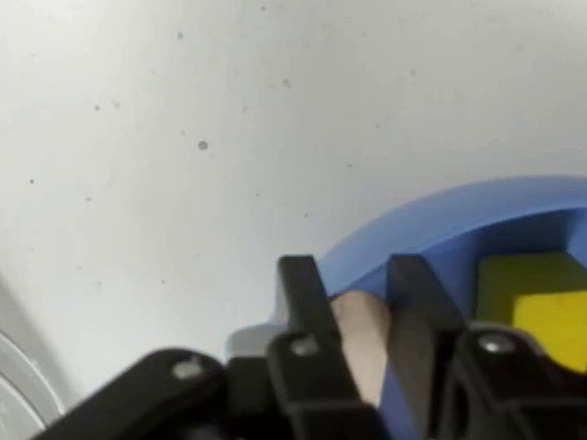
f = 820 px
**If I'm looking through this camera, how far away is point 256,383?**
126 mm

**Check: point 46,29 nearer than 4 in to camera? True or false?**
false

